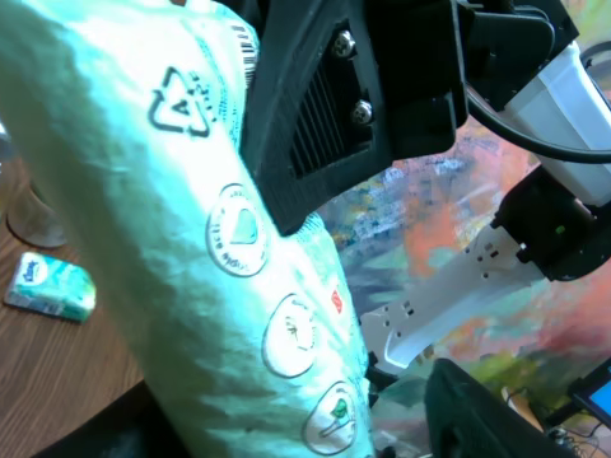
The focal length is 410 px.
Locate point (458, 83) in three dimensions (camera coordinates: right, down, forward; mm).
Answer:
(52, -49, 139)

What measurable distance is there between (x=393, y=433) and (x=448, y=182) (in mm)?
957

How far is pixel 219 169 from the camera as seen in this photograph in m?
0.06

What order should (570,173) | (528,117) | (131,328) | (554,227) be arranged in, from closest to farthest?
(131,328)
(528,117)
(570,173)
(554,227)

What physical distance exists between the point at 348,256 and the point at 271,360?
105.4 cm

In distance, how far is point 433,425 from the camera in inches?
3.47

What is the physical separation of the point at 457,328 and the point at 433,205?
46.3cm

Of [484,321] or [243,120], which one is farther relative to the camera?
[484,321]

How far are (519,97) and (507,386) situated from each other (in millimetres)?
1434

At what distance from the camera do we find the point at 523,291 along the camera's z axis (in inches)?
47.90

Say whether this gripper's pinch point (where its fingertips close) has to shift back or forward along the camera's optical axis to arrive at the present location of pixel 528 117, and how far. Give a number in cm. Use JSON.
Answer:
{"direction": "forward", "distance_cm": 18.4}

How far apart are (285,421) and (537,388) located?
5.551 ft

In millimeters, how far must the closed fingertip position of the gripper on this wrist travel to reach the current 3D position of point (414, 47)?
109

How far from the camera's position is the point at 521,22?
202 millimetres

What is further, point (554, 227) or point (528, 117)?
point (554, 227)

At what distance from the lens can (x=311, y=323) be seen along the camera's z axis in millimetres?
72

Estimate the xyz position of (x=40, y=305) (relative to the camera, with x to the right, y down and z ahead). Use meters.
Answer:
(-0.253, 0.074, 0.393)

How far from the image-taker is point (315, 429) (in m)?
0.07

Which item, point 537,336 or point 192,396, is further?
point 537,336

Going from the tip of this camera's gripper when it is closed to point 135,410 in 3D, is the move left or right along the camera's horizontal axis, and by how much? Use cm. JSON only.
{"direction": "left", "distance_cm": 2.7}

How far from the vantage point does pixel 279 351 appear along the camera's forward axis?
0.07 metres

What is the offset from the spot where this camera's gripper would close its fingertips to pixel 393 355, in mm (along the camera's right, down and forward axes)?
(95, 102, 347)

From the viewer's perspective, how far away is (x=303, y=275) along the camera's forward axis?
0.08 meters

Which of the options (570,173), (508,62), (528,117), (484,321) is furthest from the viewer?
(484,321)

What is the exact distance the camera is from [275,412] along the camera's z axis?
0.219 ft

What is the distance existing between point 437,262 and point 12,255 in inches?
38.72

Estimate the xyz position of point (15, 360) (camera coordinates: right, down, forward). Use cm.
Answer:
(-25.2, 11.5, 35.8)
